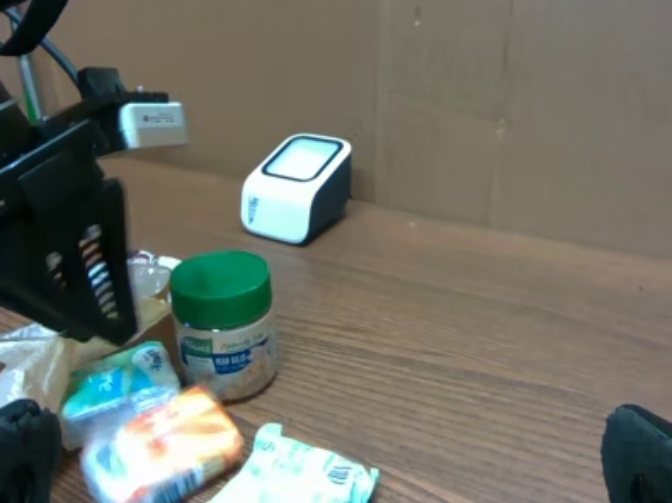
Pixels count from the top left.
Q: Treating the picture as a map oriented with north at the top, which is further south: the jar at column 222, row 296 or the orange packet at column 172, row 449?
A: the orange packet
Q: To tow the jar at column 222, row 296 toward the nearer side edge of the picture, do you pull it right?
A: no
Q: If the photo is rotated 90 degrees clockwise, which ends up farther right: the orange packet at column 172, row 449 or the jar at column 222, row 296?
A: the jar
